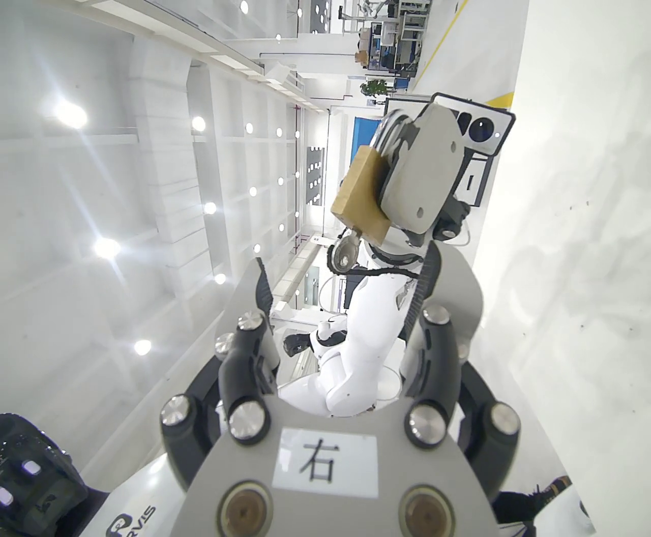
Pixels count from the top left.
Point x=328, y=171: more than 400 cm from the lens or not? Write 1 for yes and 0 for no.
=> 1
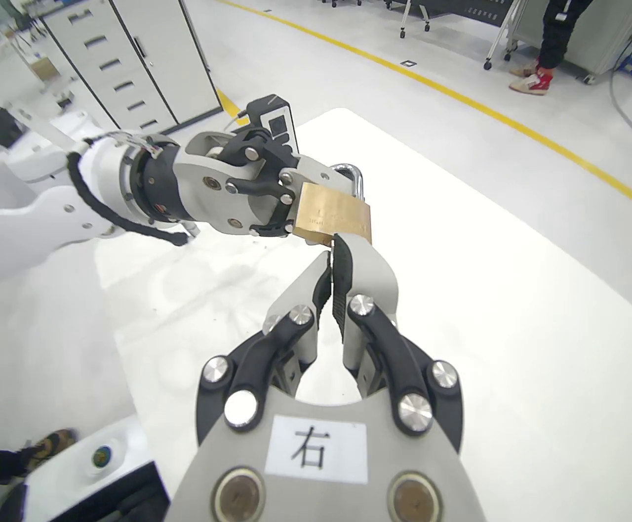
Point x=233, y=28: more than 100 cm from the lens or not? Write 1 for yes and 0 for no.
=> 1
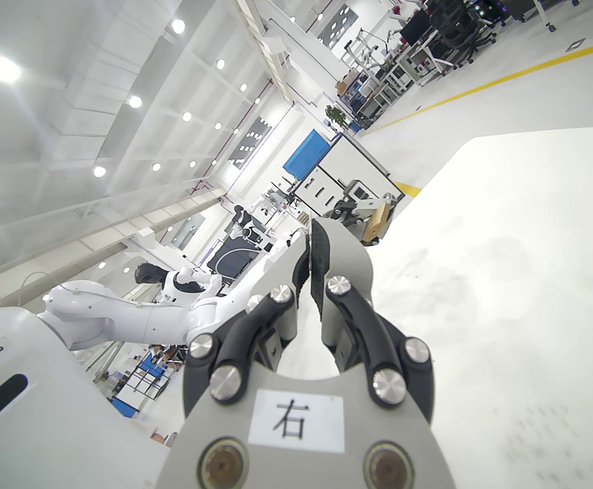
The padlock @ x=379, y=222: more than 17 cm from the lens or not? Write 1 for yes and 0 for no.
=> 1
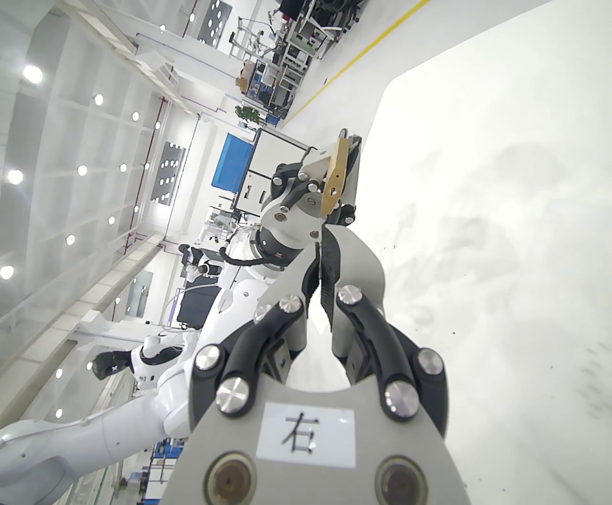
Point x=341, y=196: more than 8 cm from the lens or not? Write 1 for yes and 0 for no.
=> 1
